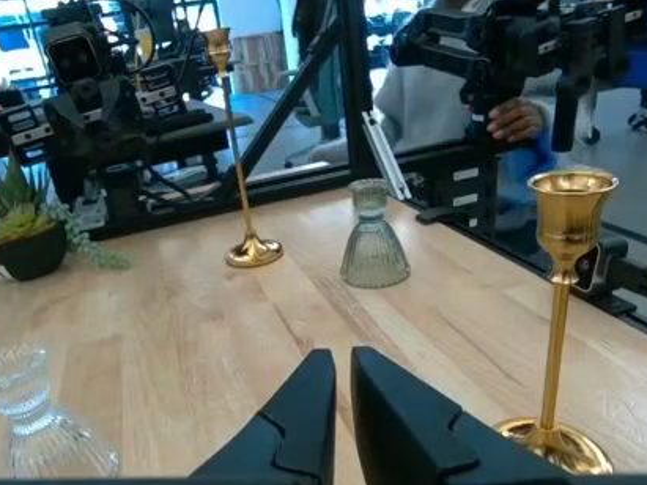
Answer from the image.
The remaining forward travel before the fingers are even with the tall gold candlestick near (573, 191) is 0.10 meters.
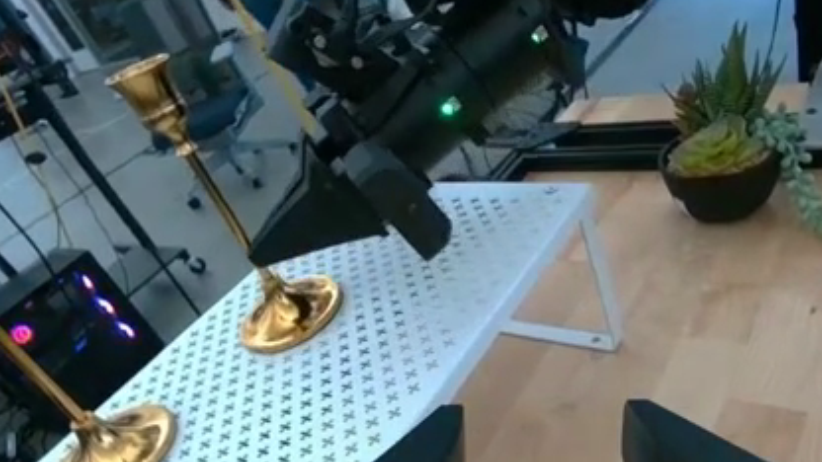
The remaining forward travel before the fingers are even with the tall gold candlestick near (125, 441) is 0.19 meters.
